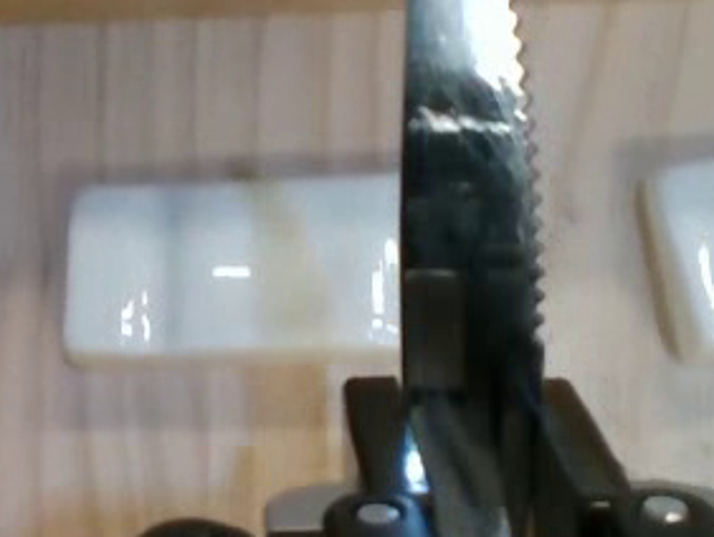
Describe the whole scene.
A shiny blade with a serrated right edge rises from dark gripper jaws at the bottom of the view. Behind it, a glossy white rectangular object lies on a pale wooden surface, and part of another white object shows at the right edge. The image is somewhat blurry.
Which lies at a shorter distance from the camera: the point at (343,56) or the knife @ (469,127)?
the knife @ (469,127)
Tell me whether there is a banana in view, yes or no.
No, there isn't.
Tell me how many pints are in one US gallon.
There are eight pints in one US gallon.
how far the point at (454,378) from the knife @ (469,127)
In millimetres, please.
around 28 mm
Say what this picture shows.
A gripper holds a serrated metal blade upright in front of a glossy white rectangular object on a light wooden surface.
